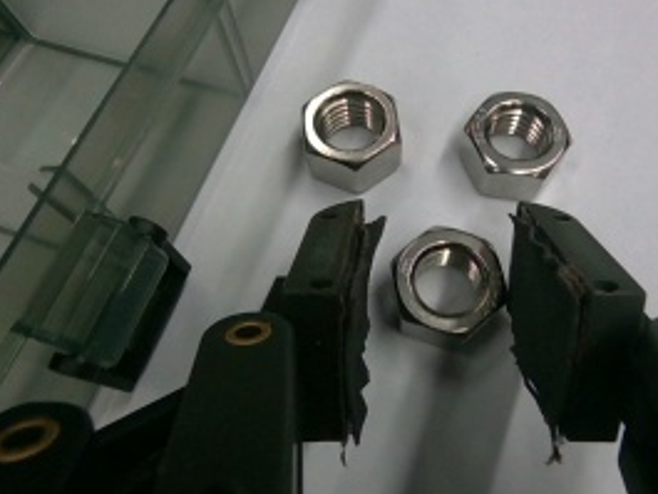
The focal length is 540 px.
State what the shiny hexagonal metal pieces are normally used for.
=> They are screwed onto bolts or threaded rods to fasten parts together.
does the steel hex nut at column 450, row 286 sit further than 20 cm away from the lens
=> nope
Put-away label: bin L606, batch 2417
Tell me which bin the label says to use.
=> The label says to use bin L606.
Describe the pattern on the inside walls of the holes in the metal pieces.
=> Spiral screw threads
Let me check the distance from the spot at pixel column 617, row 147 to the spot at pixel column 256, row 306. Use cm. Digits only.
=> 9.0
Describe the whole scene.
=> Three shiny silver hex nuts rest on a pale, plain surface, with one of them between the black jaws of a gripper. The dark pads on the jaws have ragged, torn edges. On the left are clear, glass-like panels with a black fitting.
